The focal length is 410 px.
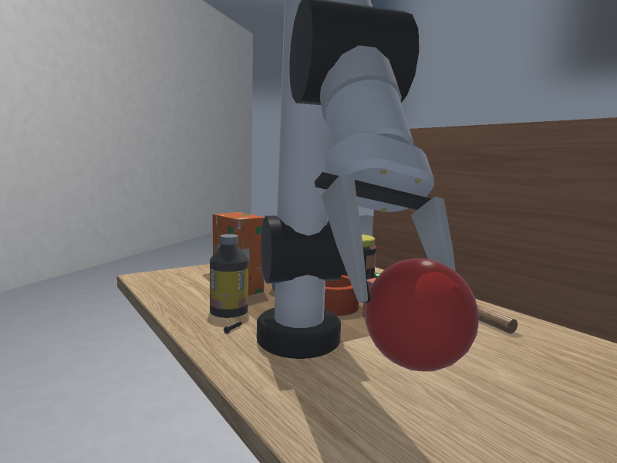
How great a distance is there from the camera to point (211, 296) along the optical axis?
70.6cm

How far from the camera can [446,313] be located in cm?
24.7

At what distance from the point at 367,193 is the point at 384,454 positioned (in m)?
0.245

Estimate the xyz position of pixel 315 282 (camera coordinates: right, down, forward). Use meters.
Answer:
(0.010, 0.070, 0.576)

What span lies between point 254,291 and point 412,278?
1.963 feet

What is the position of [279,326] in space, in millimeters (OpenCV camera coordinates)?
(-41, 134, 581)

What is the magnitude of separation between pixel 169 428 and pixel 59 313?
4.354 feet

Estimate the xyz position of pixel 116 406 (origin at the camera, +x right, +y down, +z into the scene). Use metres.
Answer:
(-0.678, 0.618, 1.464)

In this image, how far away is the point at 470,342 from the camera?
0.258 m

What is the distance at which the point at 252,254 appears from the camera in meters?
0.808

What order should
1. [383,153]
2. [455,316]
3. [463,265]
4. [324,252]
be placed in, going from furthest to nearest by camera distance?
[463,265], [324,252], [383,153], [455,316]

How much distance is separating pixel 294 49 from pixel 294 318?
34.3cm

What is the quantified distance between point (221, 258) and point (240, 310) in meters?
0.096

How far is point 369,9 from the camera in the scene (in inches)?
15.11

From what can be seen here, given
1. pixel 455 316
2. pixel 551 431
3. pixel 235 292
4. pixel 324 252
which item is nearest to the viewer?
pixel 455 316

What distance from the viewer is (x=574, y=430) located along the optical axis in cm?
43.0

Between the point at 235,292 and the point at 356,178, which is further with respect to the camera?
the point at 235,292

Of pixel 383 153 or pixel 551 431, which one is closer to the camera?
pixel 383 153

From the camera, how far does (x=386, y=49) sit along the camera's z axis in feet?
1.238

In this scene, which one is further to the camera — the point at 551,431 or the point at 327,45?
the point at 551,431

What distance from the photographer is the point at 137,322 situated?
2.199 m

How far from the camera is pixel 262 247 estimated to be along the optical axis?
615 mm

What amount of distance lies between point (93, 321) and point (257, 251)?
178.6cm
